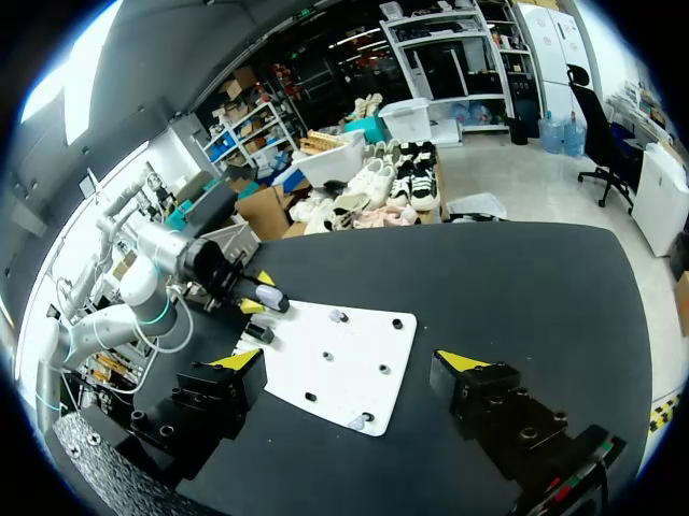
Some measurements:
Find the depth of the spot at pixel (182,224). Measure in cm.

About 165.7 centimeters

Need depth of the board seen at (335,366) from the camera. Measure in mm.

About 275 millimeters

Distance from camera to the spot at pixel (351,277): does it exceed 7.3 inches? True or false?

True

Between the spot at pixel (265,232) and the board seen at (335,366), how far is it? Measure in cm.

About 163.3 centimeters

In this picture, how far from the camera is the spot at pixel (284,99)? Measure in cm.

About 254.1 centimeters

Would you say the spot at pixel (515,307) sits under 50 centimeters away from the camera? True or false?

True

